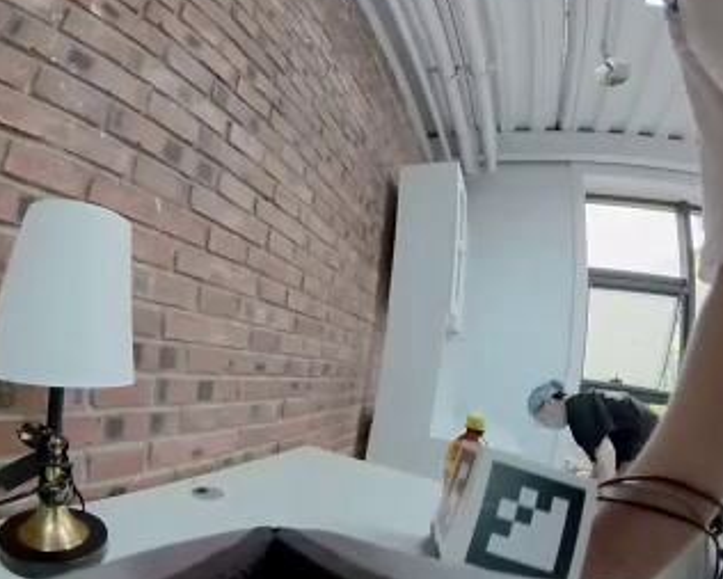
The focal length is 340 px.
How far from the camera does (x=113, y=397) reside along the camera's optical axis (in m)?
0.414

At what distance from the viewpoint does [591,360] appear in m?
2.685

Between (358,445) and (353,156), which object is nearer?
(353,156)

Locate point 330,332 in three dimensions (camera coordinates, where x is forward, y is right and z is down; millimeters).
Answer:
(1156, -101, 144)

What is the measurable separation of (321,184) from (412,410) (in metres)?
0.969

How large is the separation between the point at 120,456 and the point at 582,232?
3212 millimetres

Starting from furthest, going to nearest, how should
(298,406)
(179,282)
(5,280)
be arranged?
(298,406) > (179,282) > (5,280)

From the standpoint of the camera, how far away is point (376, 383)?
5.524 ft

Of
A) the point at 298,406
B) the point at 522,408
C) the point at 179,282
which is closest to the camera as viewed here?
the point at 179,282

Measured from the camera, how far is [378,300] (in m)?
1.633

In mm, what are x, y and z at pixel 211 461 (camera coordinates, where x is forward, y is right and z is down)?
(612, -306, 356)

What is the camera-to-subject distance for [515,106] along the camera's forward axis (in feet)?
8.774

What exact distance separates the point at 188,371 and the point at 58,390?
31.7 cm

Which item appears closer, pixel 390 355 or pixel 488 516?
pixel 488 516

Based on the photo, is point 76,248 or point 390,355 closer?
point 76,248

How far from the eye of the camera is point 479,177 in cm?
298.3

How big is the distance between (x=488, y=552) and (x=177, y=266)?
591mm

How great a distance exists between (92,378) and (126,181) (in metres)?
0.356

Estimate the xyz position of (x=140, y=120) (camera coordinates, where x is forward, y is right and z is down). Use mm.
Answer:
(475, -335, -292)

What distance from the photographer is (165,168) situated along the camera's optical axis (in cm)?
52.6

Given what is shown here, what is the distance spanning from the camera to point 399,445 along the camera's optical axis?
4.600ft

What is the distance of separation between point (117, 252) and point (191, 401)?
384mm

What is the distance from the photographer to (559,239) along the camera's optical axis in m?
2.721
